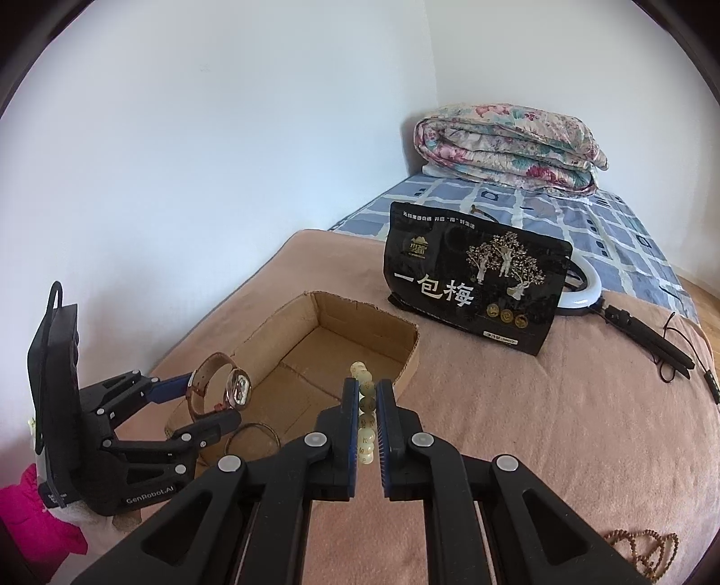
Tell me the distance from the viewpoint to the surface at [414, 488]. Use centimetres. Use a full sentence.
From the lens, the surface at [414, 488] is about 6.4 centimetres away.
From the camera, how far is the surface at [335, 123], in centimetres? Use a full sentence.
In this image, the depth of the surface at [335, 123] is roughly 59.8 centimetres.
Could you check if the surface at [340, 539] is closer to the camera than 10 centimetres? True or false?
False.
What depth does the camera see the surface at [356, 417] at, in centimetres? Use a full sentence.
The estimated depth of the surface at [356, 417] from the camera is 9.3 centimetres.
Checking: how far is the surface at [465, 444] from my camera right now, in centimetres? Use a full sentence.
The estimated depth of the surface at [465, 444] from the camera is 24.1 centimetres.
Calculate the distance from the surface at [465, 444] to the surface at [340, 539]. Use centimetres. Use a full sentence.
distance from the surface at [465, 444] to the surface at [340, 539] is roughly 15.2 centimetres
